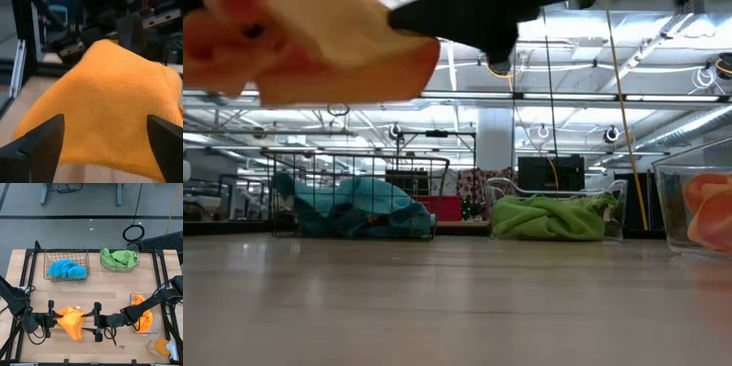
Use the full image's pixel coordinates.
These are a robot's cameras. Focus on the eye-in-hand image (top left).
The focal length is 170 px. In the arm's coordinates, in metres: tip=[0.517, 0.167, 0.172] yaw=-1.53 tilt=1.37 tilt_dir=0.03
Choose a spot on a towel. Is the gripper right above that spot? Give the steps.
Towel: at (104, 96)
Going straight down, the gripper lands at: (105, 138)
Error right in the image ≈ -0.001 m
Error up in the image ≈ 0.017 m
Image right, in the arm's axes = (cos(yaw), sin(yaw)) = (cos(-1.53), sin(-1.53)) = (0.041, -0.999)
Image up, in the arm's axes = (-sin(yaw), cos(yaw)) = (0.999, 0.041)
Move = error right × image right + error up × image up = -0.001 × (0.041, -0.999) + 0.017 × (0.999, 0.041) = (0.017, 0.002) m
Goal = tip + move = (0.517, 0.167) + (0.017, 0.002) = (0.534, 0.169) m
Distance to move = √(0.017² + 0.002²) = 0.017 m
Lined up (within 0.02 m)? 0.017 < 0.02, so yes
